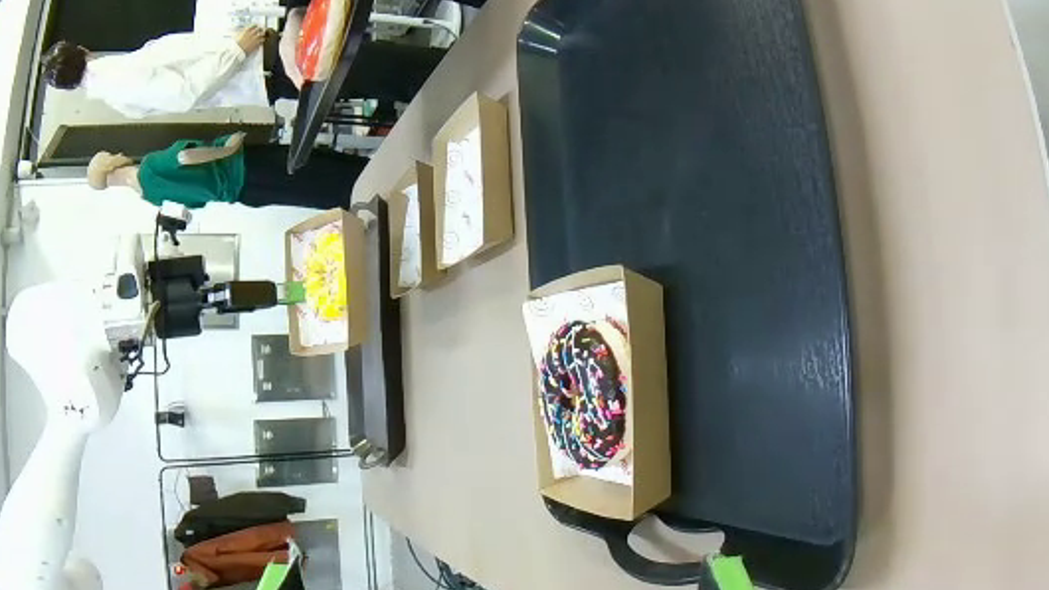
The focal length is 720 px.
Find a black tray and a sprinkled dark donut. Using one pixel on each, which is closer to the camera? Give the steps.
Black tray: at (675, 141), depth ~ 39.3 cm
Sprinkled dark donut: at (578, 371), depth ~ 43.9 cm
Compare the depths: 39.3 < 43.9
Closer to the camera: black tray
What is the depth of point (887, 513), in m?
0.27
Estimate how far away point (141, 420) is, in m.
4.13
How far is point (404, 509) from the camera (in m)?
0.99
